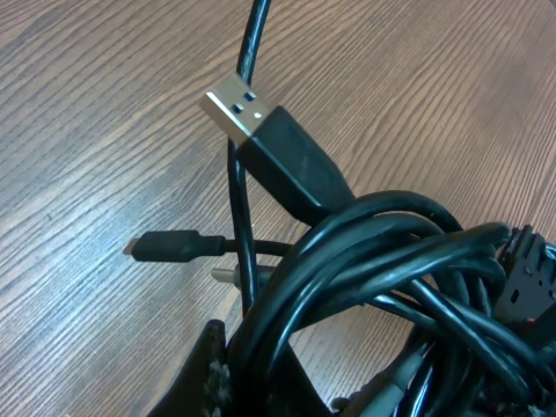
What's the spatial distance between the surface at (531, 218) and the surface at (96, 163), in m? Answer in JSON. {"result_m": 0.480}
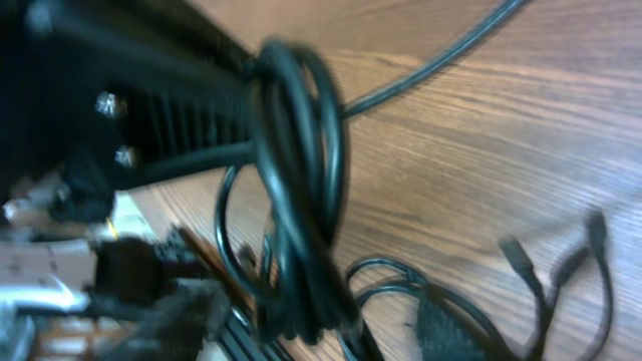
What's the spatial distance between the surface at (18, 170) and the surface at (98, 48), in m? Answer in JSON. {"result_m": 0.050}
